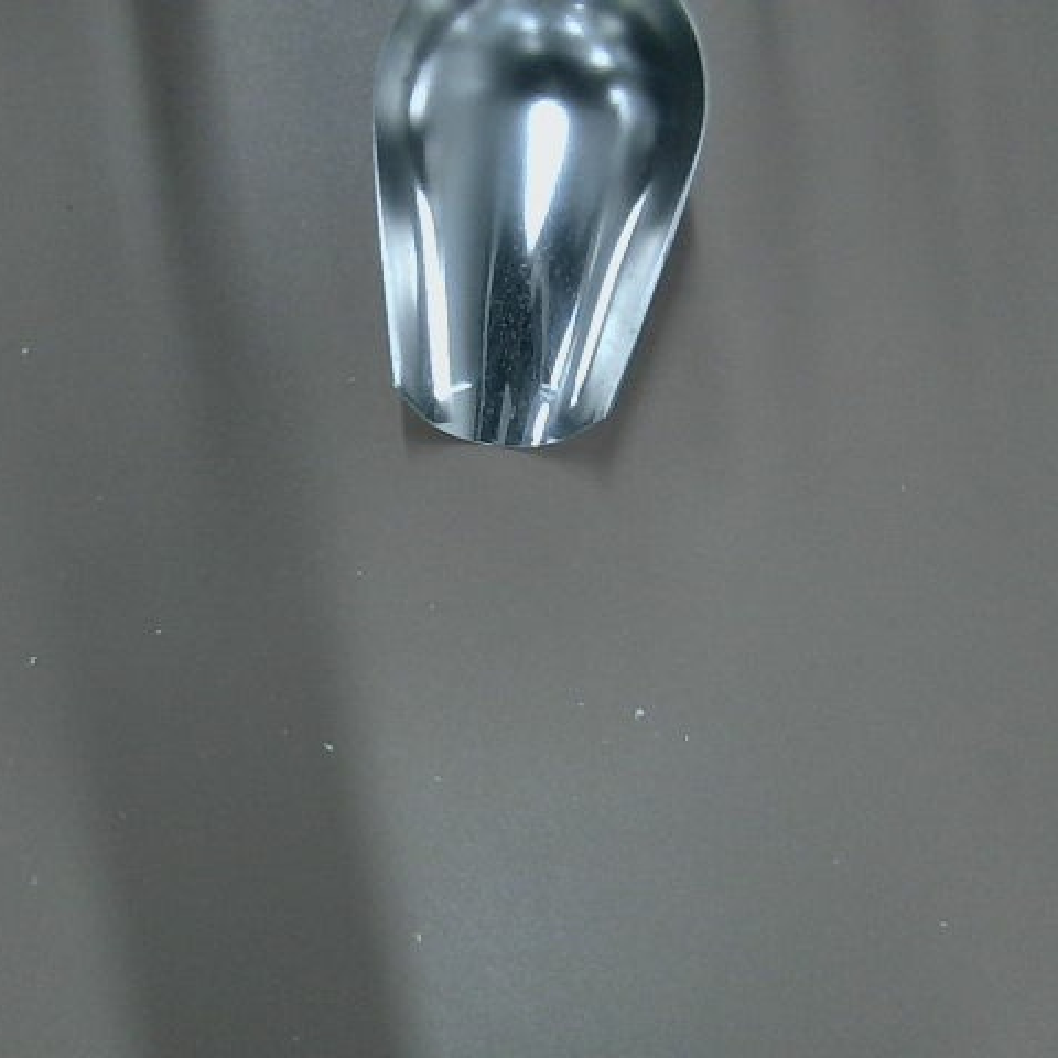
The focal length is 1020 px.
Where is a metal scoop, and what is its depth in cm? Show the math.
Pixel: (538, 122)
Opposite edges: (380, 223), (677, 223)
Apparent size = 677 - 380 = 297 px
Real size ~ 8.8 cm
Distance = focal length * real size / apparent size = 1020 * 8.8 / 297 = 30.2 cm
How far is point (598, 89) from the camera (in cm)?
30.1
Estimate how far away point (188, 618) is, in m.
0.334
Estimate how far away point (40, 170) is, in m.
0.335
